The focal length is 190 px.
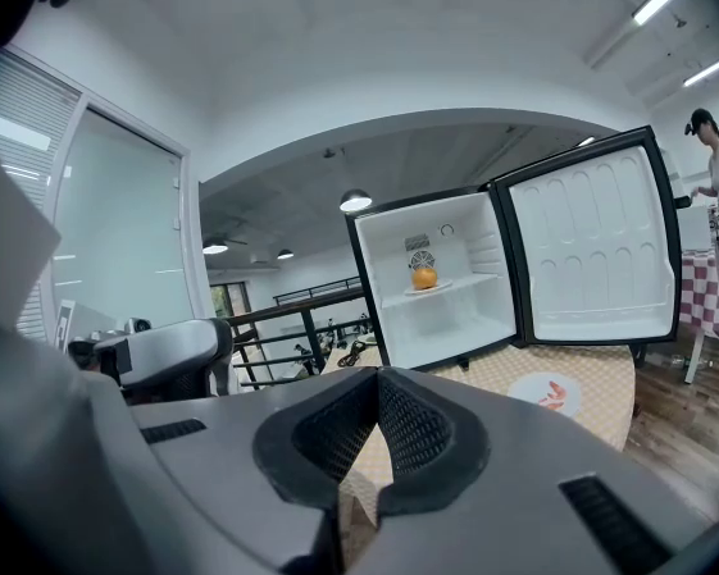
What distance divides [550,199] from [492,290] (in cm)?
32.4

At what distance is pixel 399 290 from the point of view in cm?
69.6

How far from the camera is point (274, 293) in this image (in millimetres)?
4374

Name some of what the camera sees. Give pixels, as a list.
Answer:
- red food plate [551, 392]

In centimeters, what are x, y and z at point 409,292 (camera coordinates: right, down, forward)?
(14.9, 1.6, 56.6)

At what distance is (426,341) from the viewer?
0.642 meters

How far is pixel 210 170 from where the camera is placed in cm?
131.5

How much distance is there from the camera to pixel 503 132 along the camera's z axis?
7.373 feet

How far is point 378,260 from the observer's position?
69.5cm

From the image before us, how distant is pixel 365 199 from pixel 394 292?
2.649 meters

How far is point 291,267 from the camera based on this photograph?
14.144 feet

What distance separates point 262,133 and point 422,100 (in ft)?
4.327

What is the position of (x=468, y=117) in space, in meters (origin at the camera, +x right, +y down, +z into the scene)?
(0.896, -1.444, 1.139)

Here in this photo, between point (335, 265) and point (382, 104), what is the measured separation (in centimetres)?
327.3

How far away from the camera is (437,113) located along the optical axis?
1111 mm

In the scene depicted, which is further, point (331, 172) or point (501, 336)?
point (331, 172)

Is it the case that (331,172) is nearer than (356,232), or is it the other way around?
(356,232)

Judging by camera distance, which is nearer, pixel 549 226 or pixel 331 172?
pixel 549 226
